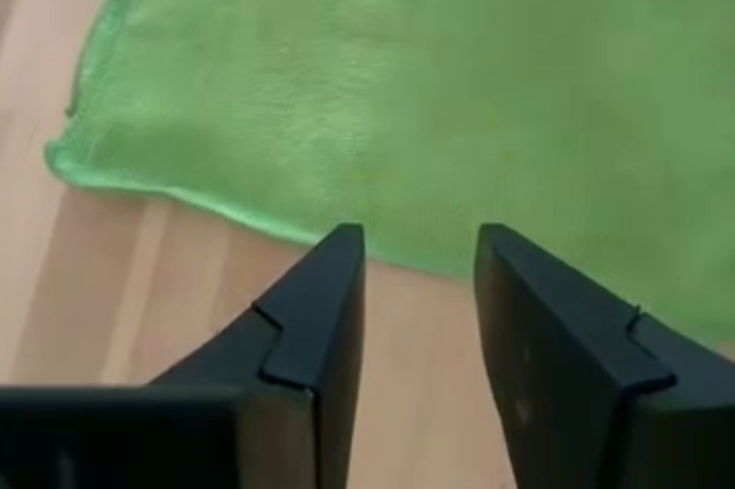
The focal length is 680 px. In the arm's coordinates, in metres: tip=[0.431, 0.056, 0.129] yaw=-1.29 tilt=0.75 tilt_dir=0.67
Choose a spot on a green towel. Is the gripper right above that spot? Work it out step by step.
Green towel: at (457, 38)
Going straight down, the gripper lands at: (523, 327)
Offset right in the picture ≈ -0.015 m
Offset up in the picture ≈ 0.110 m
Picture right, in the arm's axes = (cos(yaw), sin(yaw)) = (cos(-1.29), sin(-1.29)) = (0.277, -0.961)
Picture up, in the arm's axes = (-sin(yaw), cos(yaw)) = (0.961, 0.277)
Move = offset right * picture right + offset up * picture up = -0.015 * (0.277, -0.961) + 0.110 * (0.961, 0.277) = (0.102, 0.045) m
Target = tip + move = (0.431, 0.056) + (0.102, 0.045) = (0.533, 0.101) m
Length of the move = sqrt(0.102^2 + 0.045^2) = 0.111 m
Lined up (within 0.02 m)? 0.111 >= 0.02, so no
